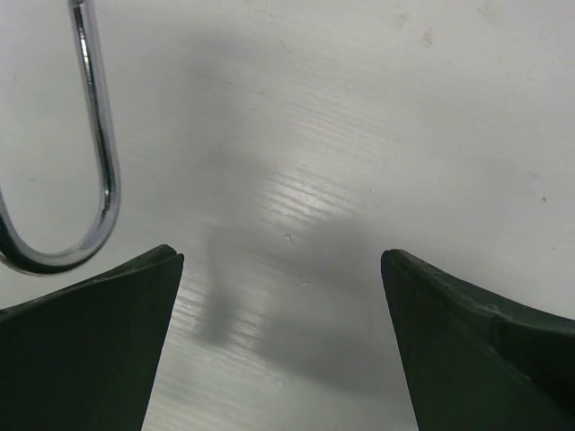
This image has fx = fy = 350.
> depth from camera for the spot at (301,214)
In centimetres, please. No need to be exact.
Around 17 cm.
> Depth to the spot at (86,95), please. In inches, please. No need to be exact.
About 7 in from the camera.
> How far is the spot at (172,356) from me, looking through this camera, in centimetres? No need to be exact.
The depth is 17 cm.
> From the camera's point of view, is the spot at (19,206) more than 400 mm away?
no
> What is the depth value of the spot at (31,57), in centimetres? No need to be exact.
Depth: 19 cm.
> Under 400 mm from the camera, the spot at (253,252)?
yes
